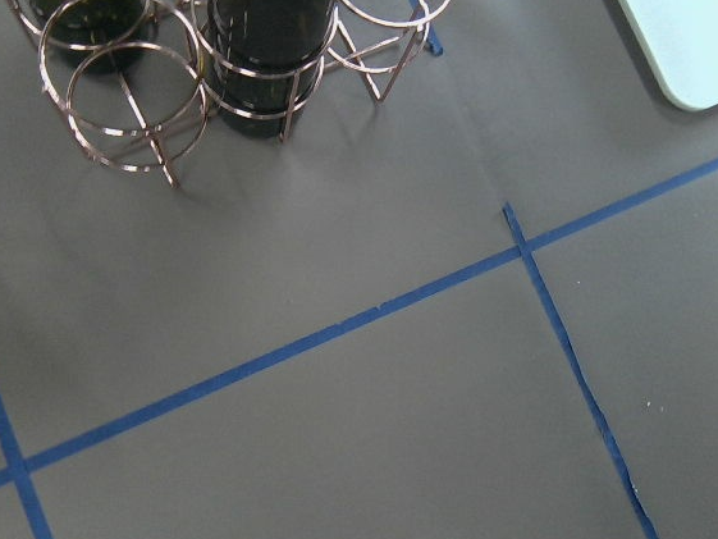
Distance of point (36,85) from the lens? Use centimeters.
Relative to the camera, point (36,85) sits at a depth of 42.8 cm.

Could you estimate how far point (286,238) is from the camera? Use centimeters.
From where the picture was taken, point (286,238) is about 45.0 cm away.

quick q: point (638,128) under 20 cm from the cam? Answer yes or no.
No.

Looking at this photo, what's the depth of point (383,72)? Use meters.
In camera coordinates, point (383,72) has a depth of 0.486 m.

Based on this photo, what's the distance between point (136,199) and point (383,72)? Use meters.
The actual distance between point (136,199) and point (383,72) is close to 0.219 m.

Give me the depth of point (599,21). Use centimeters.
The z-distance from the camera to point (599,21) is 54.6 cm.

